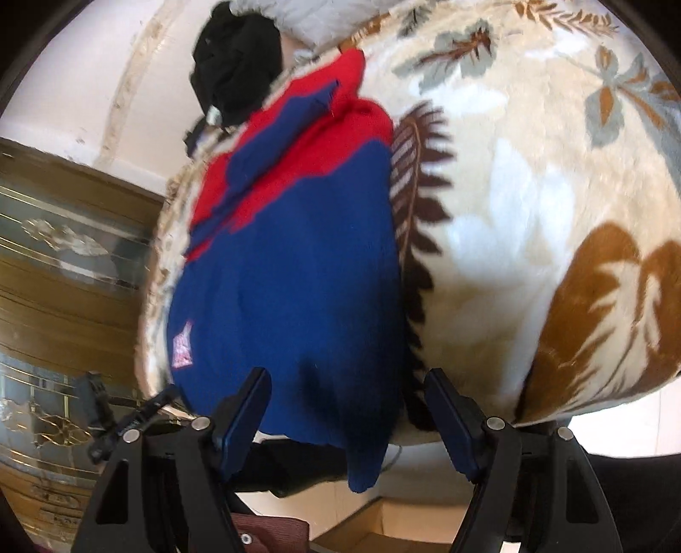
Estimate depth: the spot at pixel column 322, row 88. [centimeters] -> approximately 21.9 centimeters
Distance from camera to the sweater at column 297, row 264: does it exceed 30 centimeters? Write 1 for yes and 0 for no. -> 0
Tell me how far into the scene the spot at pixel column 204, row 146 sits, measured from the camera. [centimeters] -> approximately 54.9 centimeters
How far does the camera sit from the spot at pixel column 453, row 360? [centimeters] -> approximately 11.4 centimeters
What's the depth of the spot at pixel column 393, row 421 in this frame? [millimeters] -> approximately 127 millimeters
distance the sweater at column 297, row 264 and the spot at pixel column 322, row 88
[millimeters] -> approximately 218 millimeters
